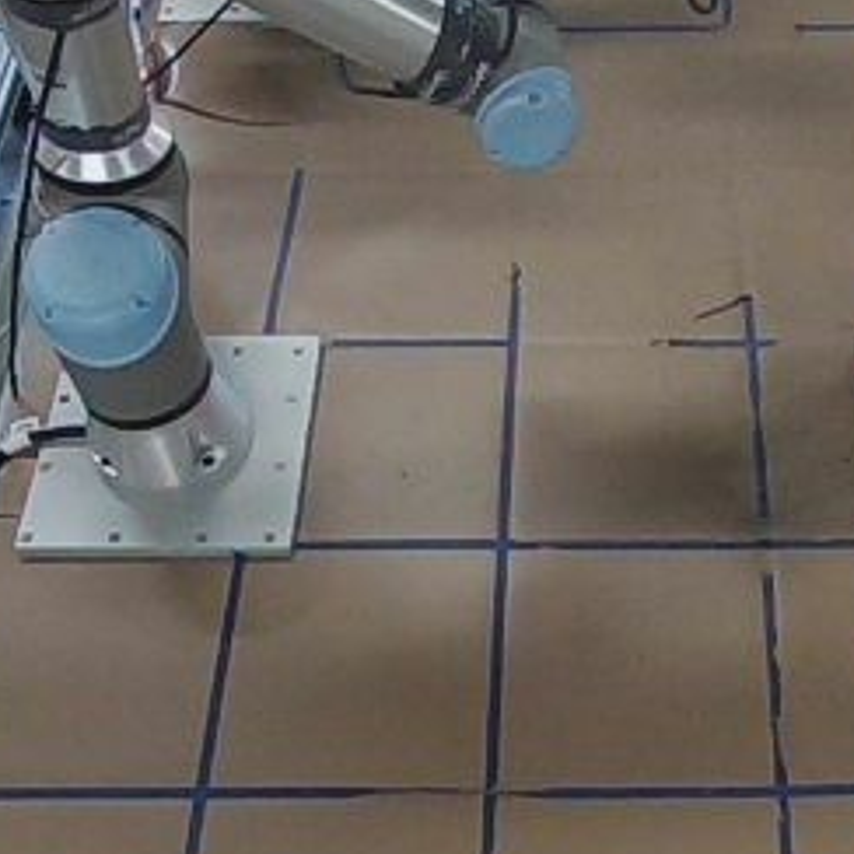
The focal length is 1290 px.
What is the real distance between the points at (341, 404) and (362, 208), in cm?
26.8
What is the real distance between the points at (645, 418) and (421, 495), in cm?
23.0
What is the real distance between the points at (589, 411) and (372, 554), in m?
0.255
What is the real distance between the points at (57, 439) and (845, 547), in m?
0.748
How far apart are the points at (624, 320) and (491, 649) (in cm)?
39.5
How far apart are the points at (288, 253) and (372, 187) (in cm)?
12.5
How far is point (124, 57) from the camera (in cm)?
100.6
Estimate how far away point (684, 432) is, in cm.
124.5
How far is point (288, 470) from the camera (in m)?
1.214
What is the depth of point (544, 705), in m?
1.101
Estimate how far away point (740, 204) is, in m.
1.394
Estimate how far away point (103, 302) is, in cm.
102.0
